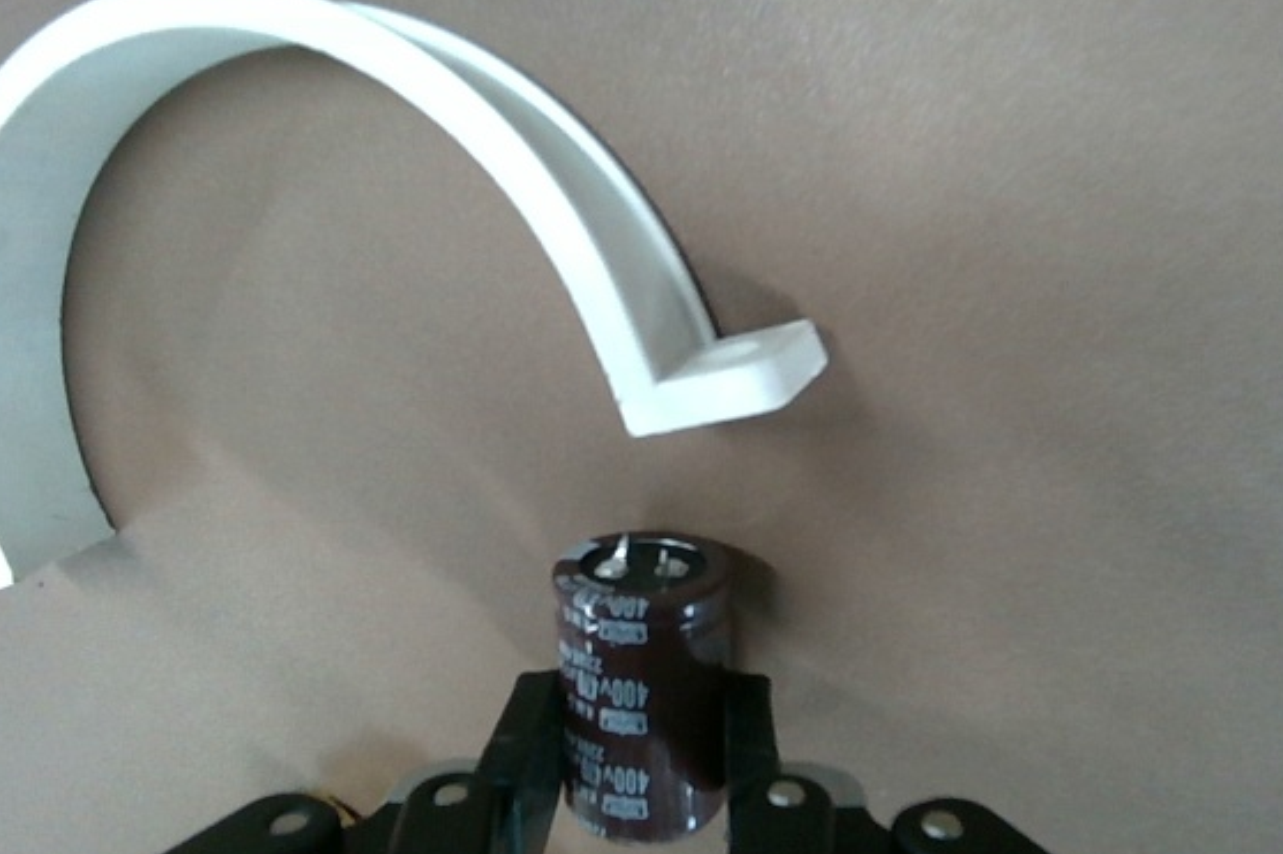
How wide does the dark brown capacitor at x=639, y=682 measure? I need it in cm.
About 2.6 centimetres.
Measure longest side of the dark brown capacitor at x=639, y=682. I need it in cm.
About 5.0 centimetres.
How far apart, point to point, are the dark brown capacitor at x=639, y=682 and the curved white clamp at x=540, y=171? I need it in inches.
About 3.1 inches.
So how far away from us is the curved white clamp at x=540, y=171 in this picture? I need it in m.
About 0.125 metres.
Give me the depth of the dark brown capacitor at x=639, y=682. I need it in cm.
About 13.8 centimetres.
